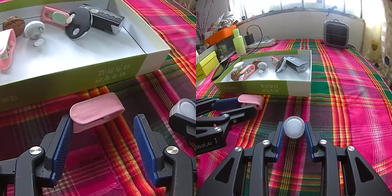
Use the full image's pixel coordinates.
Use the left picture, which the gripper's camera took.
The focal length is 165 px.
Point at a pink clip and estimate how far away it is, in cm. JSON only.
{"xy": [96, 110], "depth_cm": 12.0}
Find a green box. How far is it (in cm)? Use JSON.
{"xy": [39, 87], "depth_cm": 12.3}
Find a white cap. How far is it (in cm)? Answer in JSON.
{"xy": [185, 109], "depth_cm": 14.4}
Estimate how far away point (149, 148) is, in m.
0.08
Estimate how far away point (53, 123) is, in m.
0.13
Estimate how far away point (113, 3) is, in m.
0.24
